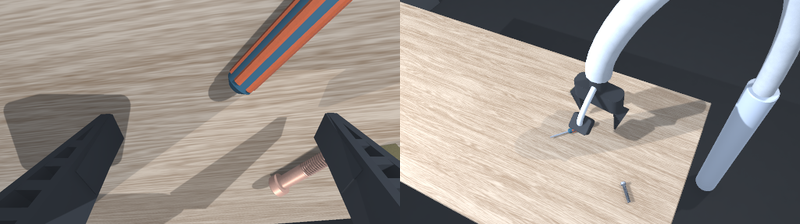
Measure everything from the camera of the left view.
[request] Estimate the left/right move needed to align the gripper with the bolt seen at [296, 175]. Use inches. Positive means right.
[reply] 2.1
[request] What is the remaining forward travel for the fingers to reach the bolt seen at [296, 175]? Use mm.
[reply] 6
